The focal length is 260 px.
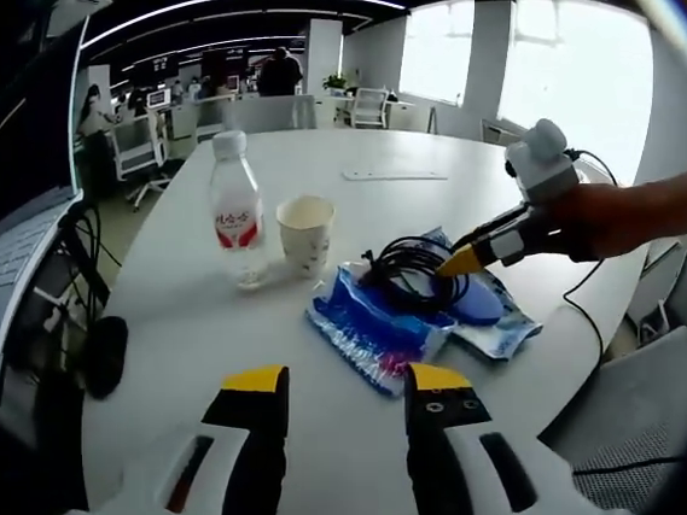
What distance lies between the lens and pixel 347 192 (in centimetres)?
50.7

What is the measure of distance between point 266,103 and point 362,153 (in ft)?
1.921

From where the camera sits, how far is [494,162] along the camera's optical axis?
91.0cm

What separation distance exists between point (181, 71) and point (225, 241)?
386.6 cm

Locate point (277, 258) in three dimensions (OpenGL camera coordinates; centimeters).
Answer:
(-8.9, -0.2, -33.5)

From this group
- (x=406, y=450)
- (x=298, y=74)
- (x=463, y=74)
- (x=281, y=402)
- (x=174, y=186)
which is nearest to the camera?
(x=281, y=402)

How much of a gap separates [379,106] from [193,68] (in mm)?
2674

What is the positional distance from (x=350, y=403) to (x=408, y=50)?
5.072 metres

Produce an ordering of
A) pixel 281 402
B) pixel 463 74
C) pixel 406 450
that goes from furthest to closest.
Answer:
pixel 463 74 → pixel 406 450 → pixel 281 402

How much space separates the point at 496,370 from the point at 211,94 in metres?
2.888

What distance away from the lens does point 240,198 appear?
8.69 inches

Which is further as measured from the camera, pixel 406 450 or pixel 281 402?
pixel 406 450

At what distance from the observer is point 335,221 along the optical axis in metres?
0.419

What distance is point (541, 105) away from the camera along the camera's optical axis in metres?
1.674

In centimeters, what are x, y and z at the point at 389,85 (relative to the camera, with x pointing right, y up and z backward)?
(88.1, 336.5, -409.6)

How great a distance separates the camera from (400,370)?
210 millimetres

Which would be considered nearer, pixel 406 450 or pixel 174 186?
pixel 406 450

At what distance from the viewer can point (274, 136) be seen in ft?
2.909

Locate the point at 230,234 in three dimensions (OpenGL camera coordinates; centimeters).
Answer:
(-11.3, 2.3, -23.5)

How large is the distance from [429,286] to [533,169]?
18.5 centimetres

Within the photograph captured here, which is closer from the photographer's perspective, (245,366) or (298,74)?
(245,366)

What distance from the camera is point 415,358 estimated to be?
20.9cm

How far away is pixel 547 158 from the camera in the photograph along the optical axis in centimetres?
16.6
